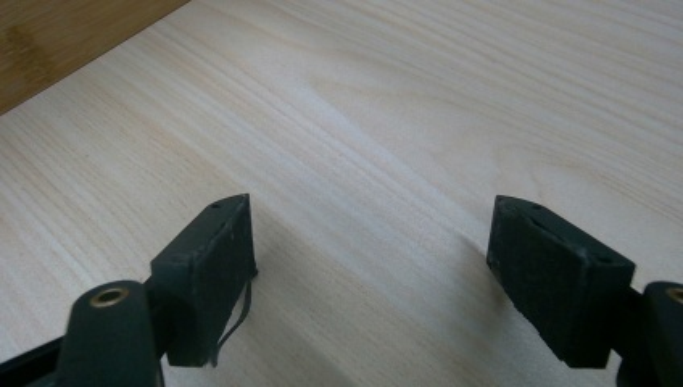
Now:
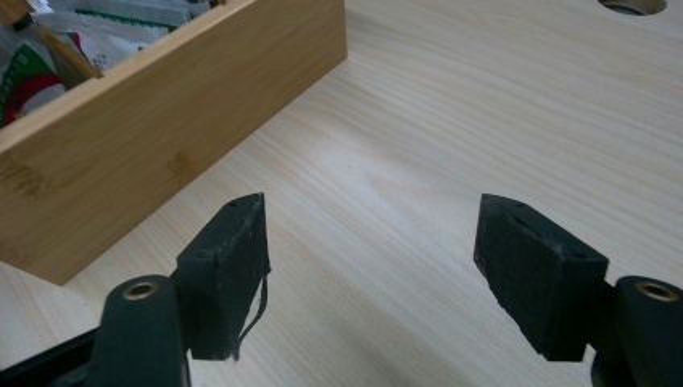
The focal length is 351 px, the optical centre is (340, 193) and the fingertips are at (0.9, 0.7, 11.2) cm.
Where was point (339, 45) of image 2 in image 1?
out of view
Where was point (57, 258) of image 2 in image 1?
out of view
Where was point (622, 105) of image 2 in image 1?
out of view
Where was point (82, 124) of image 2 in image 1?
out of view
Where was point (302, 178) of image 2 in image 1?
[216, 78]
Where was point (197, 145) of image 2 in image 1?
[49, 23]
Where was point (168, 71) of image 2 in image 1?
out of view
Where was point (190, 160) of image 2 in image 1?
[41, 45]
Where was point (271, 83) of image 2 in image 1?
out of view
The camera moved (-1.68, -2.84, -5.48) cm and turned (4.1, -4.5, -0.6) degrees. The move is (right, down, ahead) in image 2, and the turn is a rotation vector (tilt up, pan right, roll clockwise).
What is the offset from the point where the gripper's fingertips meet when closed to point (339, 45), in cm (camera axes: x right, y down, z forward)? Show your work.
Match in image 1: out of view, so can't triangulate
Estimated depth ~ 25.1 cm
Right of the camera = (x - centre x) * depth / focal length = (339 - 340) * 25.1 / 351 = -0.1 cm
Down from the camera = (y - centre y) * depth / focal length = (45 - 193) * 25.1 / 351 = -10.6 cm
From the fingertips = (right, down, depth) - fingertips = (-0.1, -10.6, 25.1) - (0.9, 0.7, 11.2) = (-1.0, -11.3, 13.9) cm
If I closed now, would that point be between the fingertips? no
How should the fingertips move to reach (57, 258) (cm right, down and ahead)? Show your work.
Match in image 1: out of view, so can't triangulate
Estimated depth ~ 16.7 cm
Right of the camera ~ -13.6 cm
Down from the camera ~ 3.2 cm
From the fingertips = (right, down, depth) - fingertips = (-13.6, 3.2, 16.7) - (0.9, 0.7, 11.2) = (-14.5, 2.5, 5.5) cm
If I closed now, would that point be between the fingertips? no
